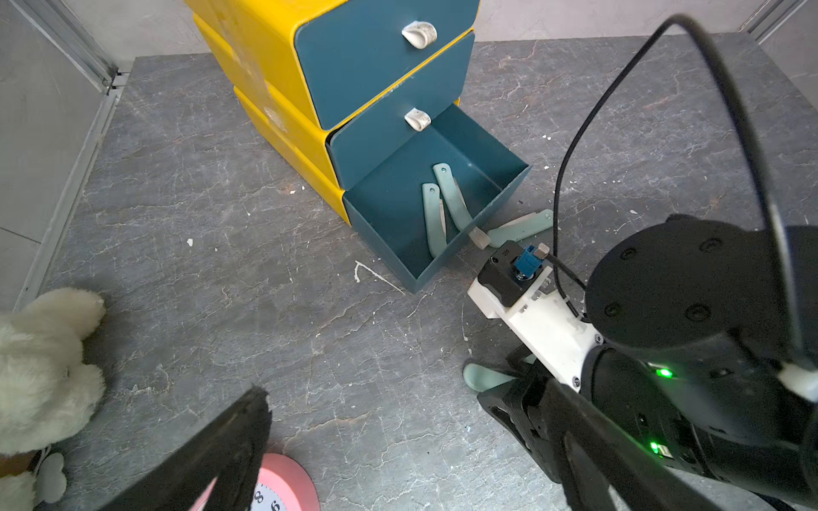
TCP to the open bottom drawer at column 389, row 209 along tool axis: 281 mm.
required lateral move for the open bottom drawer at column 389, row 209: Left.
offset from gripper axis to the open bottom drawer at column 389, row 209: 24 mm left and 38 mm down.
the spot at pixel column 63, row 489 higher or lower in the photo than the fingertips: Lower.
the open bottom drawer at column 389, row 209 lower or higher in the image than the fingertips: Higher.
